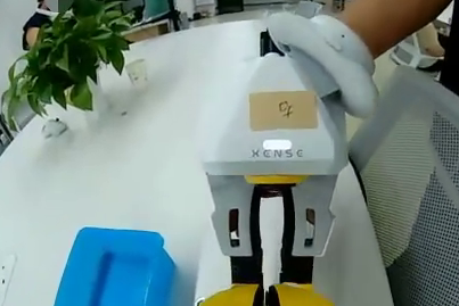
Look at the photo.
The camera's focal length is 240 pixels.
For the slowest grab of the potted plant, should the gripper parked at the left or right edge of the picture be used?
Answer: right
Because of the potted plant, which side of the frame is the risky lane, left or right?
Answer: left
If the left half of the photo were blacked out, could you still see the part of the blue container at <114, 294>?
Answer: no
